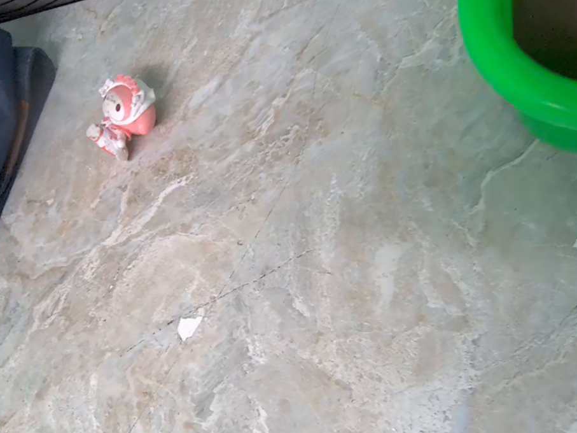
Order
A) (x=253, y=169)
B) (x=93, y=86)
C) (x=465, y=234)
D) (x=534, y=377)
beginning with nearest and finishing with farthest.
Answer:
(x=534, y=377), (x=465, y=234), (x=253, y=169), (x=93, y=86)

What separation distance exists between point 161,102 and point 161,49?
0.053 m

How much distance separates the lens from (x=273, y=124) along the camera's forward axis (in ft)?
1.088

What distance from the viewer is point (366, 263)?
27.6 cm

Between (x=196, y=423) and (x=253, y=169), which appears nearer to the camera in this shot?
(x=196, y=423)

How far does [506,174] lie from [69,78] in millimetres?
402

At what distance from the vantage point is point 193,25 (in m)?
0.392

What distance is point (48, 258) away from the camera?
1.195ft

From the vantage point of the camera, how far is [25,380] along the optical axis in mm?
331

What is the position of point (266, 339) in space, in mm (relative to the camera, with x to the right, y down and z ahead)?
(-15, 77, 280)

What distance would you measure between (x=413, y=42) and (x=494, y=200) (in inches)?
4.82

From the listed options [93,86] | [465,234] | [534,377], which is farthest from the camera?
[93,86]

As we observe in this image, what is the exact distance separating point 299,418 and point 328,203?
0.432ft

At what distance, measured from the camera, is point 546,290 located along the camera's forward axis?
0.240 metres

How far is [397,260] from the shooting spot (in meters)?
0.270

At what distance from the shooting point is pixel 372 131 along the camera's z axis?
30.4cm

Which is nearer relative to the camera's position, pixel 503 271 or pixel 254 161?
pixel 503 271

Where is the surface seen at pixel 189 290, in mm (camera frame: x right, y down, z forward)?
(-73, 51, 309)

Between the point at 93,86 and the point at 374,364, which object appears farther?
the point at 93,86

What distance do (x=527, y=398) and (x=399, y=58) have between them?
8.56 inches

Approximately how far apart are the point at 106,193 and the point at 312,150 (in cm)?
18.4

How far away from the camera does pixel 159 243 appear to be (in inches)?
13.04

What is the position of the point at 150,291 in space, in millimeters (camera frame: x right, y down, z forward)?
(-106, 54, 320)
